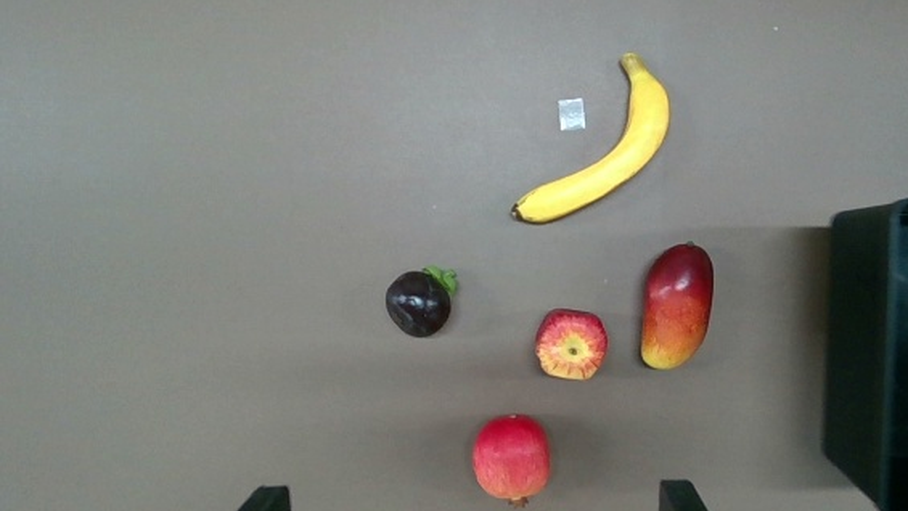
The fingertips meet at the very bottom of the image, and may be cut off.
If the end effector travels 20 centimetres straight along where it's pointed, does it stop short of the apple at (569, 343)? Yes
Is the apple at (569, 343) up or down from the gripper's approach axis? Down
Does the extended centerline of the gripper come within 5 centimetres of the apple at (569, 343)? No
